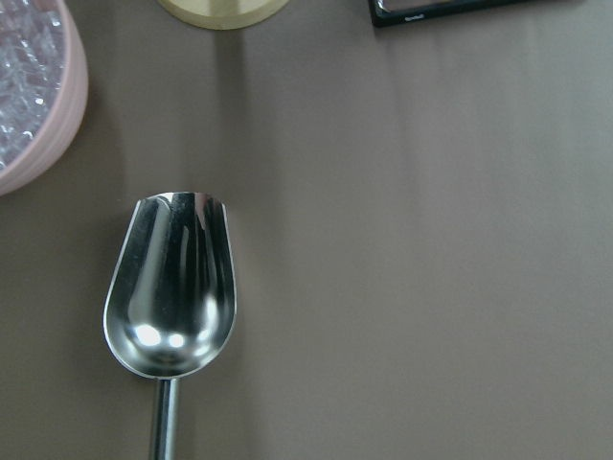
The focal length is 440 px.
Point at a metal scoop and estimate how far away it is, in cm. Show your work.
Pixel: (170, 301)
Opposite edges: (105, 306), (226, 340)
Apparent span = sqrt((226 - 105)^2 + (340 - 306)^2) = 126 px
Actual span: about 9.5 cm
Depth = focal length * actual span / apparent span = 440 * 9.5 / 126 = 33.2 cm
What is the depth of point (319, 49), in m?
0.391
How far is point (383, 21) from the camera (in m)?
0.386
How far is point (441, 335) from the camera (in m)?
0.375
